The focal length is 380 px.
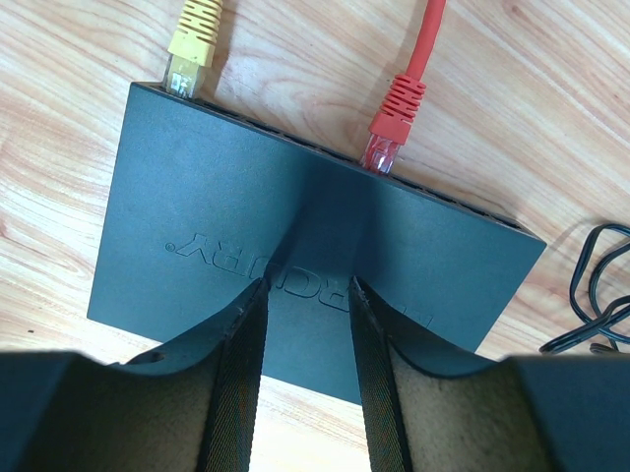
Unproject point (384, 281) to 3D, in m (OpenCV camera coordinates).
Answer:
(0.028, 0.018, 0.147)

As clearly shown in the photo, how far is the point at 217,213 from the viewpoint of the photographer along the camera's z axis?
13.9 centimetres

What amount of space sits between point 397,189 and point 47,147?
143 mm

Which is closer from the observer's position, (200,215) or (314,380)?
(200,215)

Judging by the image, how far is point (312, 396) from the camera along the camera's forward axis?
203 mm

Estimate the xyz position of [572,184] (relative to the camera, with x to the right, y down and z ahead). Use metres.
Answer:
(0.109, -0.021, 0.157)

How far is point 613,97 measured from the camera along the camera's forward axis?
144mm

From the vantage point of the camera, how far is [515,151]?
0.152 meters

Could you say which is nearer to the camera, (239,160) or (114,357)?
(239,160)

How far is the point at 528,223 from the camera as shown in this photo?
0.164 meters

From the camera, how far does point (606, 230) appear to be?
164mm

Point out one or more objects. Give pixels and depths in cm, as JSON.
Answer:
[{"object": "black switch", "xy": [187, 187], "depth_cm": 13.5}, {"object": "red plug", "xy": [392, 134], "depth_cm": 13.4}, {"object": "yellow plug", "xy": [192, 44], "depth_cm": 12.6}]

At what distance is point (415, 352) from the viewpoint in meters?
0.077

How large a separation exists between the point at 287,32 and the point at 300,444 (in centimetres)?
21.0

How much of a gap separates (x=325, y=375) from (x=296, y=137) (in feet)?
0.333

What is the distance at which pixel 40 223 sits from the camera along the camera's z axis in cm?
16.9

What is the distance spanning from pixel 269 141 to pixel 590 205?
138 mm

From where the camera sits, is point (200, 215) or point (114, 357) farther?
point (114, 357)
